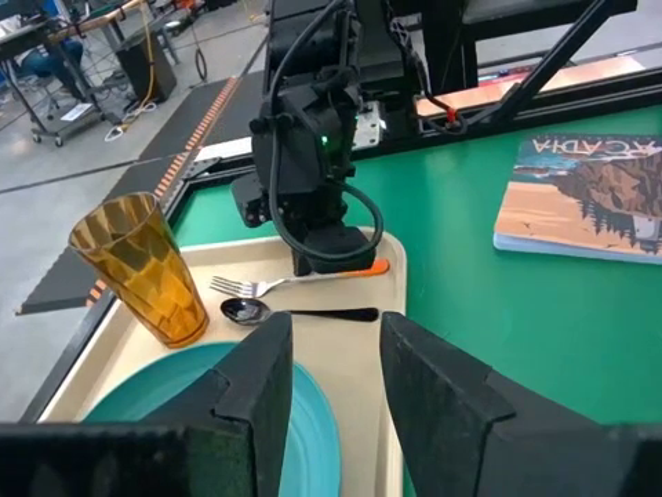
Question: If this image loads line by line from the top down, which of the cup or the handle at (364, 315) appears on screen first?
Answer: The cup

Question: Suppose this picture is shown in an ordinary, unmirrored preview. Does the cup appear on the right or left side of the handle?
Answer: Left

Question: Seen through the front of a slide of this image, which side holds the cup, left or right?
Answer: Left

